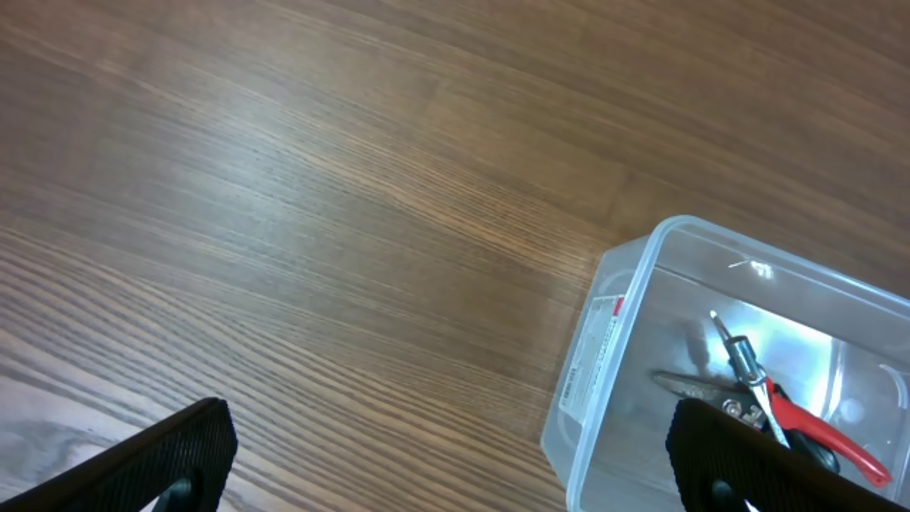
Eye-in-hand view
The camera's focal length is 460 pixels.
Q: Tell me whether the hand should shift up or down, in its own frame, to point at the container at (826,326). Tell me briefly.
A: You'd move down.
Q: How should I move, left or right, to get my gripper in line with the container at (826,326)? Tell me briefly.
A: Right, judging by the image.
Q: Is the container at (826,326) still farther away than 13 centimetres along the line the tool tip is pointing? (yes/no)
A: yes
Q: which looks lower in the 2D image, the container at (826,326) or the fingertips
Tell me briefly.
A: The fingertips are lower in the 2D image.
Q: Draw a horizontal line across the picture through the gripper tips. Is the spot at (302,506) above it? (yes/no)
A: No.
